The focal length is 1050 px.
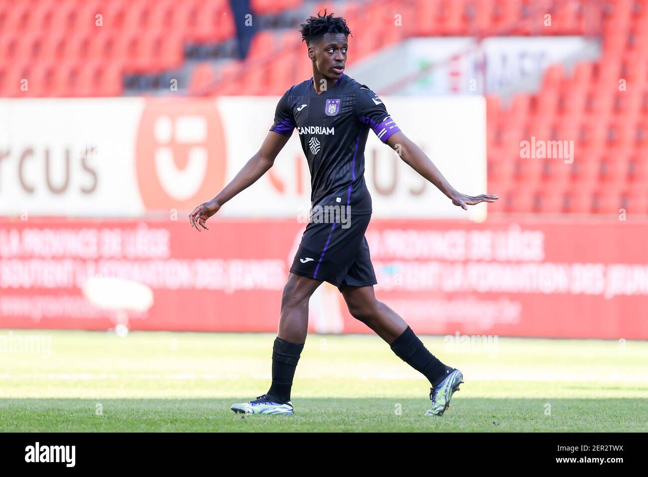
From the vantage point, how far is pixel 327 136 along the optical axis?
232 inches

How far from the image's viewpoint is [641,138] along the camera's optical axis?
14891mm

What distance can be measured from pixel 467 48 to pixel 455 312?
4.80 metres

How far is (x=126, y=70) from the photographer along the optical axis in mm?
17609

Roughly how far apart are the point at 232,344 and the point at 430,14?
23.2 feet

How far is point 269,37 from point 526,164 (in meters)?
5.25

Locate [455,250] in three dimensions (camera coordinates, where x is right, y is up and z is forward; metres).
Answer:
(1.59, -0.15, 12.69)

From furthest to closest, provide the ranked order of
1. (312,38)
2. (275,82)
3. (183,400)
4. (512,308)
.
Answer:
(275,82) > (512,308) > (183,400) > (312,38)

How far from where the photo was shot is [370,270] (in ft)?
19.9

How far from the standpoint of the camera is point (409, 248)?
507 inches

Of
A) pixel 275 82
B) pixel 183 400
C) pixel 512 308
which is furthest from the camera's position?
pixel 275 82

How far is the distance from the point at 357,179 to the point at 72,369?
15.3ft

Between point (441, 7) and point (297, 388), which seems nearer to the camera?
point (297, 388)

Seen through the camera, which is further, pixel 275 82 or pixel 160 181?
pixel 275 82

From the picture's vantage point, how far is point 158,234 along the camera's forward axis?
1342 cm

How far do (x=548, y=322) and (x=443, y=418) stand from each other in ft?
22.5

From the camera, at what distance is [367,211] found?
598cm

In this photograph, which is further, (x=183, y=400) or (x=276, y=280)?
(x=276, y=280)

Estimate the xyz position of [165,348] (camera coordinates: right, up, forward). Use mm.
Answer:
(-1777, -1230, 11773)

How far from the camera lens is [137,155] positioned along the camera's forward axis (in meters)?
14.2

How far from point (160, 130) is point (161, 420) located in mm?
9000

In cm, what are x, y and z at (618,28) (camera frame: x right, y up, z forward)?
(457, 325, 1633)

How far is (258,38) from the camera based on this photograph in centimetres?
1772
